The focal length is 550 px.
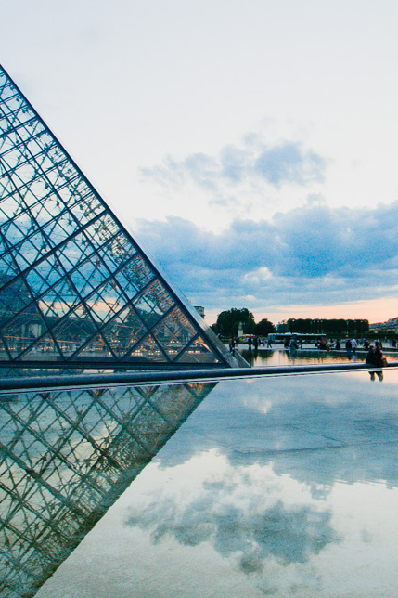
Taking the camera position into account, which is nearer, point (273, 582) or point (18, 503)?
point (273, 582)

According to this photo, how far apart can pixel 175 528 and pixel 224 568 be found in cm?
78

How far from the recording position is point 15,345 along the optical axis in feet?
62.0

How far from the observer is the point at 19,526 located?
4.37m

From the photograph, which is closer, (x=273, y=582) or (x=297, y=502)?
(x=273, y=582)

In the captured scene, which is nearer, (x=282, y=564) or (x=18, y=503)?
(x=282, y=564)

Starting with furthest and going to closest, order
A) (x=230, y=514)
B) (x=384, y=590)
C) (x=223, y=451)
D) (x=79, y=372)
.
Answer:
(x=79, y=372) > (x=223, y=451) > (x=230, y=514) > (x=384, y=590)

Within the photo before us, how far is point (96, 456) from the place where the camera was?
21.4ft

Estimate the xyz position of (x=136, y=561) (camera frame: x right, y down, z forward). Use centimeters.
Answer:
(-38, 166, 367)

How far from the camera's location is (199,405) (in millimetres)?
11059

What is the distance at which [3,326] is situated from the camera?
751 inches

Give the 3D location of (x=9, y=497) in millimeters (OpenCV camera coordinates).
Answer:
(-1614, 1690, 5011)

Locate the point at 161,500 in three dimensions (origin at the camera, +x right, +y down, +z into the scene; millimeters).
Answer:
(-301, 1695, 4845)

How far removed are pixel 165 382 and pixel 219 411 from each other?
633 cm

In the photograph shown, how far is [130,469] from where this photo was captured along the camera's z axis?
19.4 ft

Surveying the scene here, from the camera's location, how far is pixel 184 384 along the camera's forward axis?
1569cm

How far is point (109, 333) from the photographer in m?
19.5

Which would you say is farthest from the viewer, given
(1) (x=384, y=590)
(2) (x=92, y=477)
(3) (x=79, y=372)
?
(3) (x=79, y=372)

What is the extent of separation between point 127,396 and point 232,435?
5187 mm

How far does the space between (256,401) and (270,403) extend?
43 cm

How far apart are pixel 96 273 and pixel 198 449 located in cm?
1440

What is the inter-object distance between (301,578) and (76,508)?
6.91ft

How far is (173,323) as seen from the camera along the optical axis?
65.6 ft
